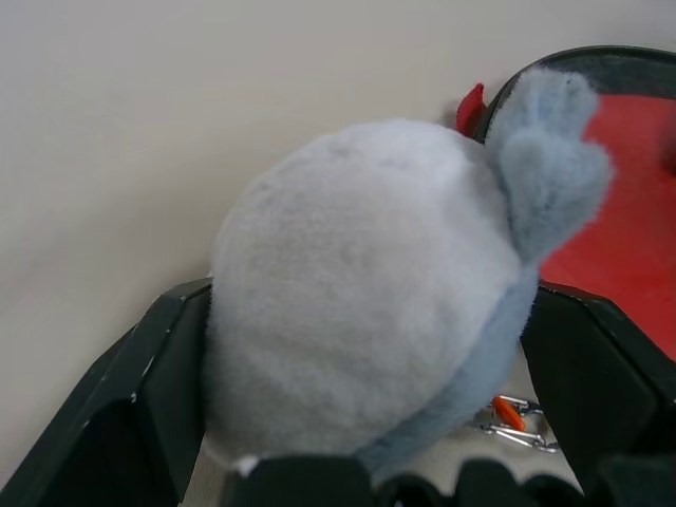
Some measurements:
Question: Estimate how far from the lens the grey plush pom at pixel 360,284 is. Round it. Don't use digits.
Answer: seven centimetres

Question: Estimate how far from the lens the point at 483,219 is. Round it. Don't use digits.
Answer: seven centimetres

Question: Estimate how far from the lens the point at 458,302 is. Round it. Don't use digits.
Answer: seven centimetres

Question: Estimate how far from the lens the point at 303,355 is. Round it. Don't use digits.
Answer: seven centimetres

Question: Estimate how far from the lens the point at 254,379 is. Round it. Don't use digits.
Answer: seven centimetres

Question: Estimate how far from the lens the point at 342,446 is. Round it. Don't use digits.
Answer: seven centimetres

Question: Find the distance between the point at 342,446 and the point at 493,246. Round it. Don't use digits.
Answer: four centimetres

